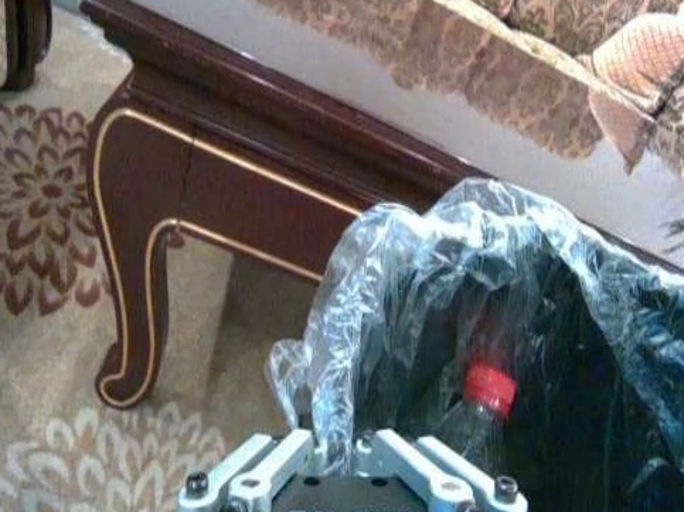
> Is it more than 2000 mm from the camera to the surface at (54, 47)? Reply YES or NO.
NO.
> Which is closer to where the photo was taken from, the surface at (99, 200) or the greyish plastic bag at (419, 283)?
Between the greyish plastic bag at (419, 283) and the surface at (99, 200), the nearer to the camera turns out to be the greyish plastic bag at (419, 283).
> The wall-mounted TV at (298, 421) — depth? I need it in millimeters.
The camera can't see the wall-mounted TV from here.
